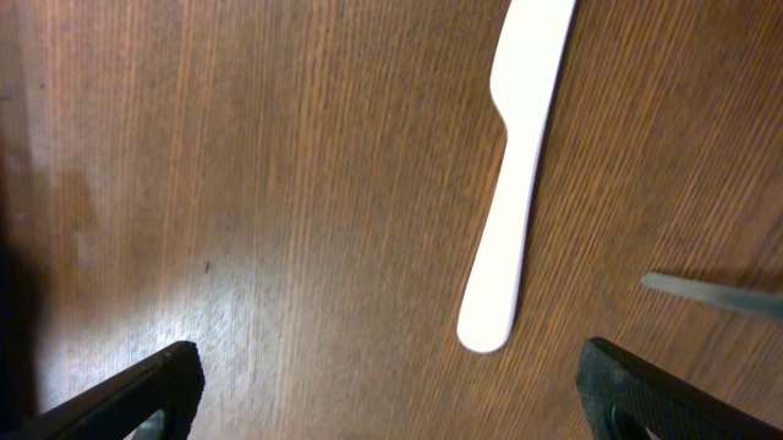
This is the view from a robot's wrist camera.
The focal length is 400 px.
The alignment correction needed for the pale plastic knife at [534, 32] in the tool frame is 5.0 cm right and 7.1 cm up.
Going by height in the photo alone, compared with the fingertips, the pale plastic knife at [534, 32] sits higher.
